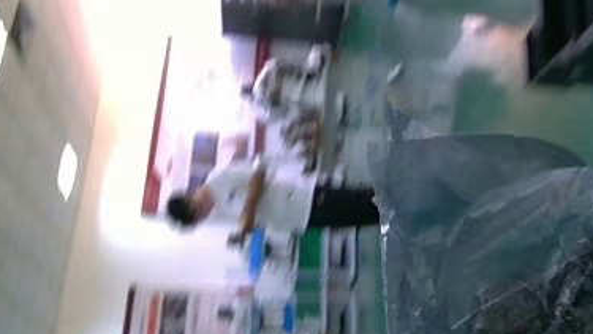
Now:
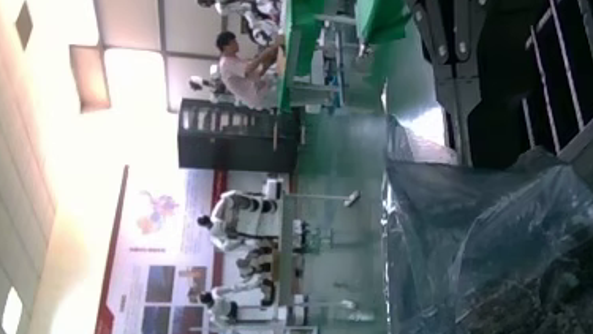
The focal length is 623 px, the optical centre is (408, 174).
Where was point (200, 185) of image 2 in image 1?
[243, 53]
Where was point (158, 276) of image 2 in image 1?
[203, 141]
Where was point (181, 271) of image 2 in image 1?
[224, 137]
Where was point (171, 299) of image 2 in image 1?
[215, 164]
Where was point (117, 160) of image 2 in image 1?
[160, 25]
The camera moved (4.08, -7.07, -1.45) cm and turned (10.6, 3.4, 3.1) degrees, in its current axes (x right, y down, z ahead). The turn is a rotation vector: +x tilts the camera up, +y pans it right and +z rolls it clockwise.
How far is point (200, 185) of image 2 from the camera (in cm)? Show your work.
In image 1: (243, 53)
Lens distortion: small
With the camera's turn undone = (243, 53) rotated by (-10.6, -3.4, -3.1) degrees = (203, 179)
Shift in y = 179 - 185 = -6 px, too small to triangulate
Depth ≈ 800.9 cm
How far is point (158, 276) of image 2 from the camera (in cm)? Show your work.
In image 1: (203, 141)
Lens distortion: small
With the camera's turn undone = (203, 141) rotated by (-10.6, -3.4, -3.1) degrees = (161, 270)
Shift in y = 270 - 276 = -6 px, too small to triangulate
Depth ≈ 748.1 cm
